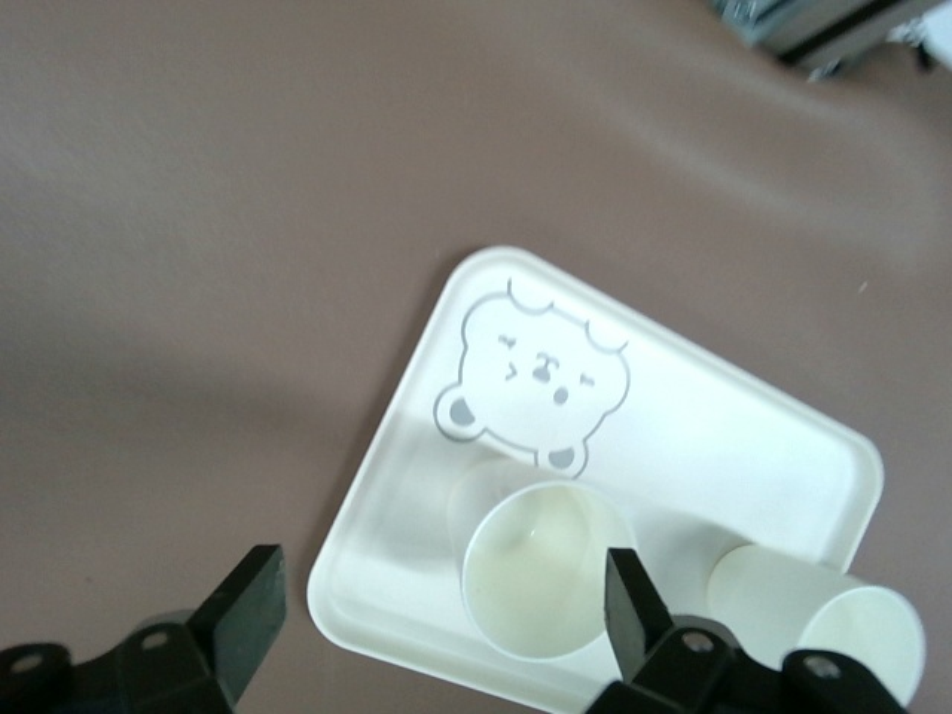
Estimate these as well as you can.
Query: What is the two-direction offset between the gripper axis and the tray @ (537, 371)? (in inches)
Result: Right: 1.6 inches; up: 1.8 inches
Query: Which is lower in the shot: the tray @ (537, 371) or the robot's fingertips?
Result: The robot's fingertips
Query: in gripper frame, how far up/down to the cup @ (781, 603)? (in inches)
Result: Down: 2.6 inches
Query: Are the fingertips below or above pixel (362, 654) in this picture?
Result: Above
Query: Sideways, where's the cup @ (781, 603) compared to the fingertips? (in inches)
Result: Right: 6.3 inches
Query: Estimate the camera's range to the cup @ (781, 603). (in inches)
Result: 11.2 inches
